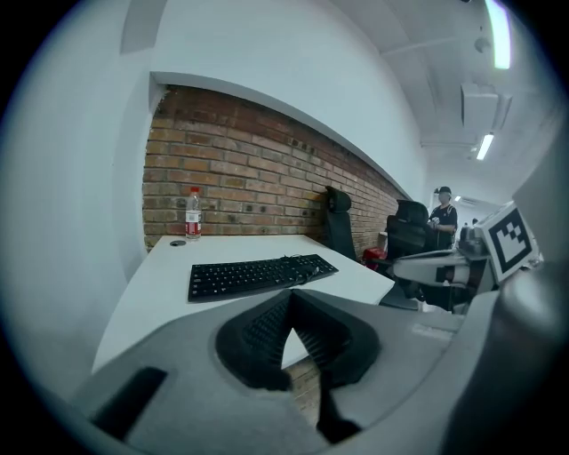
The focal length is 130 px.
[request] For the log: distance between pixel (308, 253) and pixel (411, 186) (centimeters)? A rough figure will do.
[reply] 251 cm
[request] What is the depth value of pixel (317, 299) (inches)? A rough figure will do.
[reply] 3 in
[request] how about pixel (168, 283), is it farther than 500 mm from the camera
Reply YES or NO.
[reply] NO
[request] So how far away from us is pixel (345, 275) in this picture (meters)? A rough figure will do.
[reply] 0.44 m
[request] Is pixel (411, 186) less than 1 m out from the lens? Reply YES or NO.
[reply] NO
